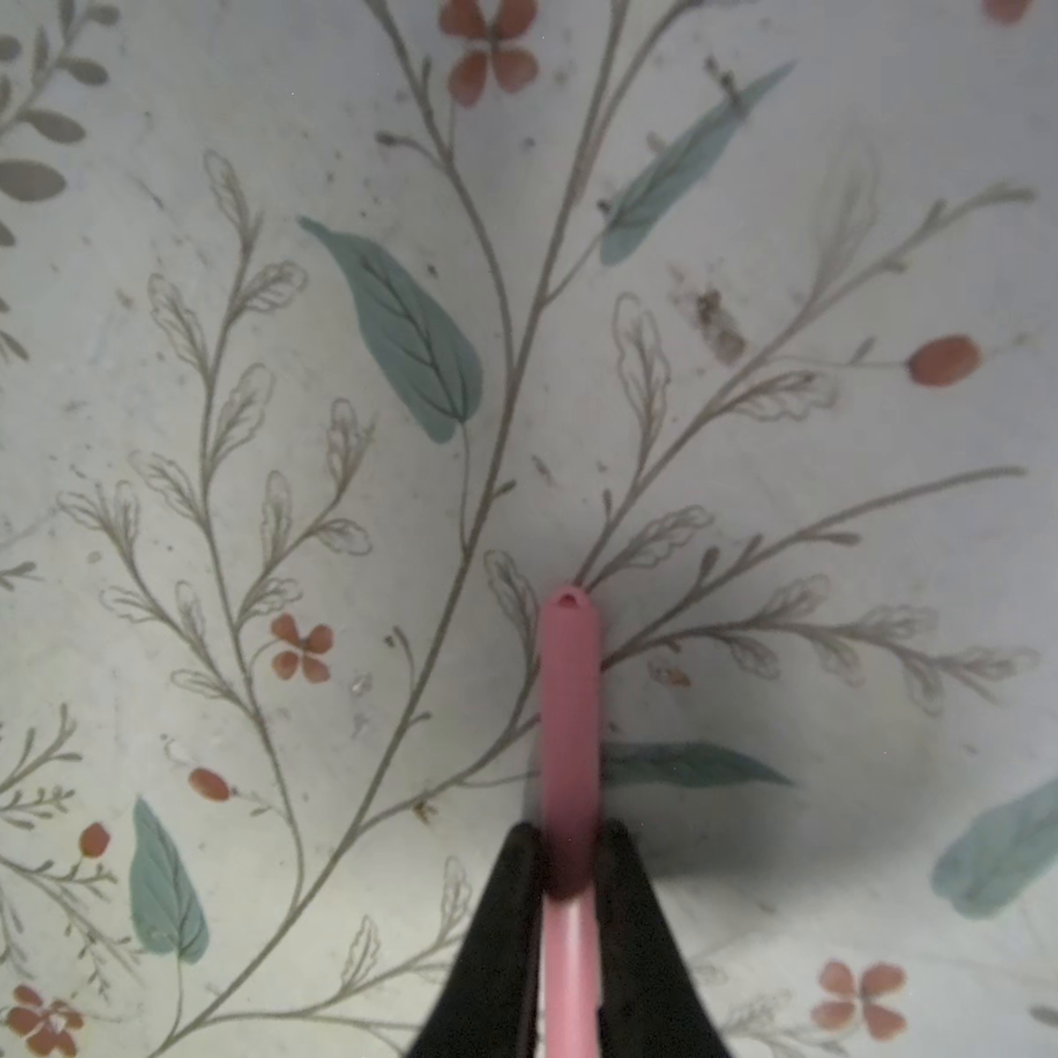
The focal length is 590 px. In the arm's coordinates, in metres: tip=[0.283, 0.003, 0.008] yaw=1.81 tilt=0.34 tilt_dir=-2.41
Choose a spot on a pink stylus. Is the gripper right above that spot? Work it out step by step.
Pink stylus: at (568, 696)
Spot straight below the gripper: (578, 851)
Offset right in the picture ≈ -0.002 m
Offset up in the picture ≈ 0.027 m
Picture right, in the arm's axes = (cos(yaw), sin(yaw)) = (cos(1.81), sin(1.81)) = (-0.237, 0.972)
Picture up, in the arm's axes = (-sin(yaw), cos(yaw)) = (-0.972, -0.237)
Move = offset right · picture right + offset up · picture up = -0.002 · (-0.237, 0.972) + 0.027 · (-0.972, -0.237) = (-0.026, -0.008) m
New position = tip + move = (0.283, 0.003) + (-0.026, -0.008) = (0.257, -0.005) m
Length of the move = √((-0.026)² + (-0.008)²) = 0.027 m
Lined up (within 0.02 m)? 0.027 ≥ 0.02, so no
